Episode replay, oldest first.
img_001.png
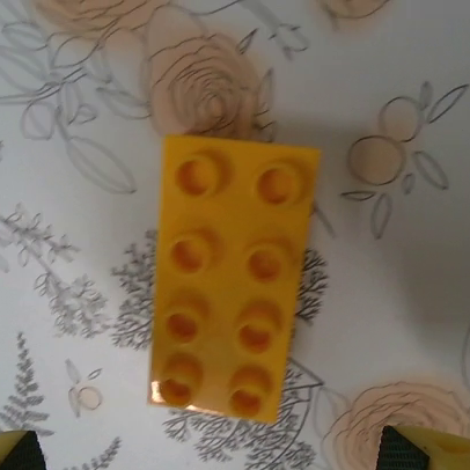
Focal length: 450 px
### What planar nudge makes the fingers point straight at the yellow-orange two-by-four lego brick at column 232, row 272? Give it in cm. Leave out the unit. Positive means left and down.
[-0.4, -3.2]

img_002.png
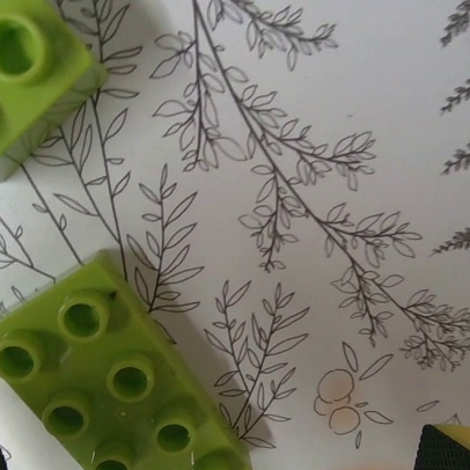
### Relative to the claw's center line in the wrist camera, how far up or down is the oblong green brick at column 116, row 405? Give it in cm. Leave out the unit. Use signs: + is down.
-0.7

